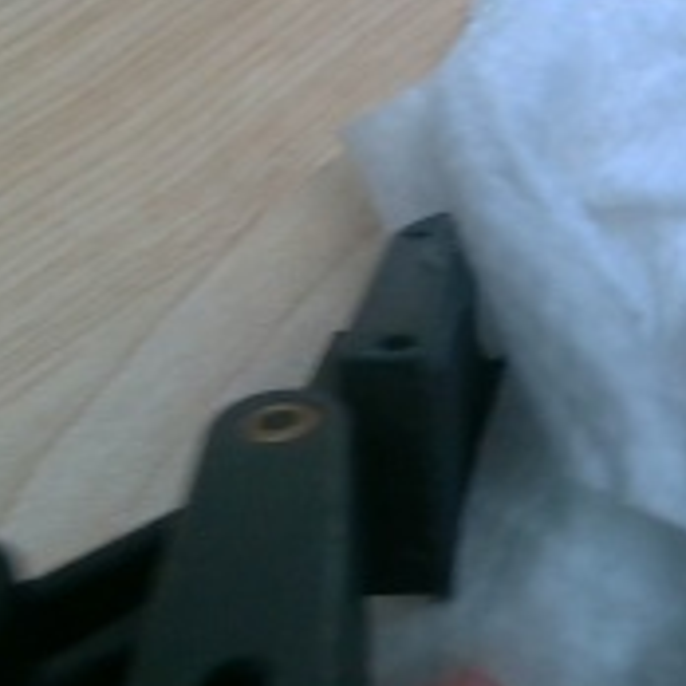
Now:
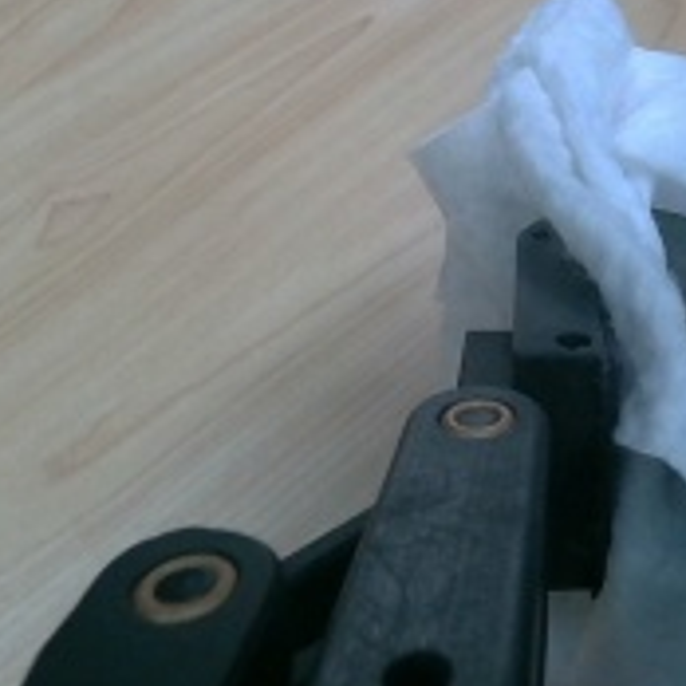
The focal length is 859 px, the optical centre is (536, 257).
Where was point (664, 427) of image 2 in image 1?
moved
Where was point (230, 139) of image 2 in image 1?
out of view
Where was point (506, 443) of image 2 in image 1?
on the gripper
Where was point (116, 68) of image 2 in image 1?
out of view
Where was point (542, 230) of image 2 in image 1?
moved
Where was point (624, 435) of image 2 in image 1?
moved
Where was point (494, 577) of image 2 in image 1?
on the gripper
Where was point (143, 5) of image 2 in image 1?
out of view
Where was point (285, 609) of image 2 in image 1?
on the gripper
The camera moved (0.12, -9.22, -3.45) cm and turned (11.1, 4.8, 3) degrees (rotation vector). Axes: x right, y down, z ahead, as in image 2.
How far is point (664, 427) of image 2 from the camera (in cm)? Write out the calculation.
In image 1: it moved, so can't triangulate
Depth ≈ 8.0 cm
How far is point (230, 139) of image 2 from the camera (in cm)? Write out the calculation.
In image 1: out of view, so can't triangulate
Depth ≈ 23.6 cm
